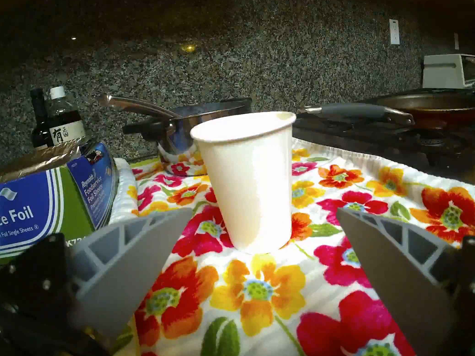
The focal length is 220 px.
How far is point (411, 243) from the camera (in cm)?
7.2
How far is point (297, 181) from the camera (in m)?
0.302
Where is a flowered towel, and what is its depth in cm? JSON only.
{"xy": [299, 309], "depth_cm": 12.9}
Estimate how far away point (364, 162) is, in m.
0.306
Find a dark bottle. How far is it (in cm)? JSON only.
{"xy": [65, 122], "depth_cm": 37.9}
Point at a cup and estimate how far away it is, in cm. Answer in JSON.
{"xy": [246, 149], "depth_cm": 14.3}
